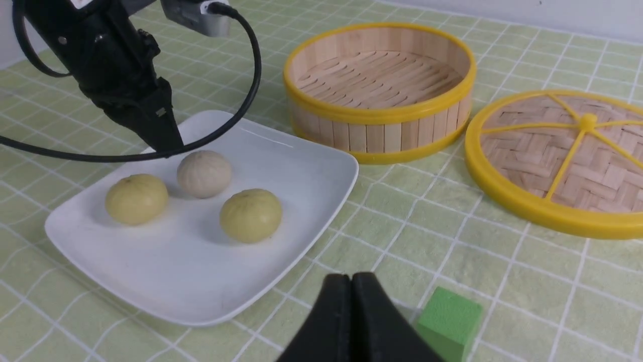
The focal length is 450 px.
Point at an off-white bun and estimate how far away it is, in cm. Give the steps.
Pixel: (204, 173)
Edge pixels: (177, 174), (232, 174)
Size in the image = 232 - 177 = 55 px
Actual size ≈ 5.2 cm
Distance = focal length · actual size / size in the image = 450 · 5.2 / 55 = 42.5 cm
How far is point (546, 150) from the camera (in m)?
0.449
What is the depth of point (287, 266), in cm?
38.4
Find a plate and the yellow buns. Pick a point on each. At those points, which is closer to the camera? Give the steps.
Plate: at (281, 166), depth ≈ 50.2 cm
Yellow buns: at (137, 198), depth ≈ 41.9 cm
Depths: 41.9 < 50.2
Answer: yellow buns
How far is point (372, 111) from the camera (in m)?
0.457
